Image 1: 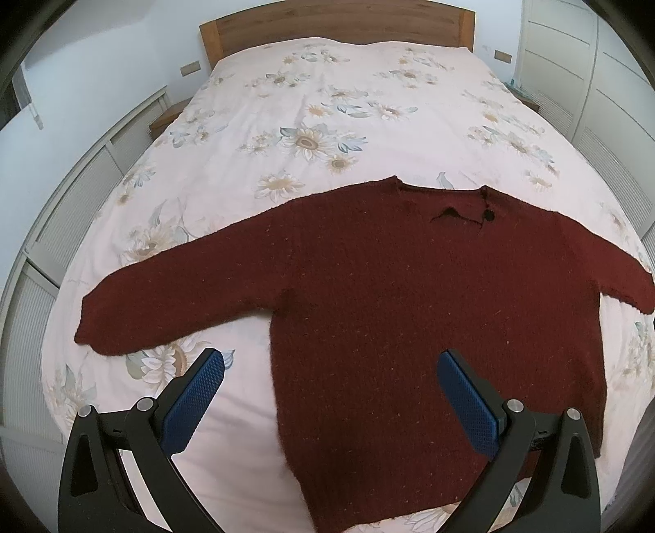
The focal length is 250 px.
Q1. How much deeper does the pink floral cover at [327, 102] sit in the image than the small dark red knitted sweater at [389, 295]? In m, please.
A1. roughly 0.345 m

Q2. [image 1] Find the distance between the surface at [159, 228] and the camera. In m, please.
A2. roughly 0.385 m

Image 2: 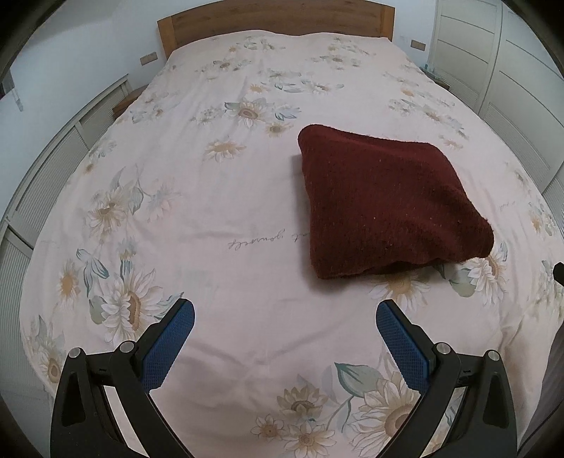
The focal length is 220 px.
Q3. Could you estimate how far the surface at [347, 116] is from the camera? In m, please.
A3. roughly 0.435 m

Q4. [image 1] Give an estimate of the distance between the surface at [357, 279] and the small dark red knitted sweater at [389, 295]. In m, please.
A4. roughly 0.042 m

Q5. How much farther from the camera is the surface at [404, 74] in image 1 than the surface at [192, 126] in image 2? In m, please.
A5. 0.362 m

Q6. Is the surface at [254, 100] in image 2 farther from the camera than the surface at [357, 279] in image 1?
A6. yes

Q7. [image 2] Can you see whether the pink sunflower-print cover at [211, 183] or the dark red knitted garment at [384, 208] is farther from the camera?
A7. the pink sunflower-print cover

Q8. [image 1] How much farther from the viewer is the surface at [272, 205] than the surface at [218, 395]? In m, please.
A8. roughly 0.145 m

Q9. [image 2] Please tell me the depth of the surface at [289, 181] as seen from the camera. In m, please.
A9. roughly 0.321 m

